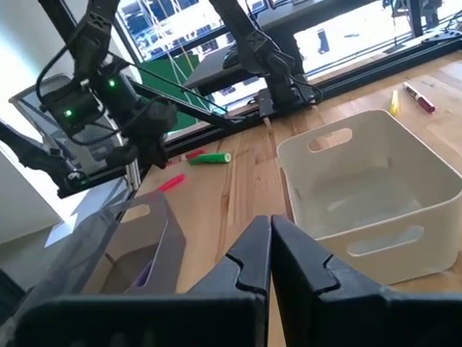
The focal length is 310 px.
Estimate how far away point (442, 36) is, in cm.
67.7
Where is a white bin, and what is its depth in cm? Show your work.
Pixel: (381, 193)
Edges: (302, 134), (454, 263)
Size in pixels = sqrt((454 - 302)**2 + (263 - 134)**2) = 199 px
Actual size ~ 21.6 cm
Distance from the camera = focal length * actual size / size in pixels = 310 * 21.6 / 199 = 33.6 cm
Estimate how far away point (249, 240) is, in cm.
8.3
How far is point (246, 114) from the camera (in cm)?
74.7
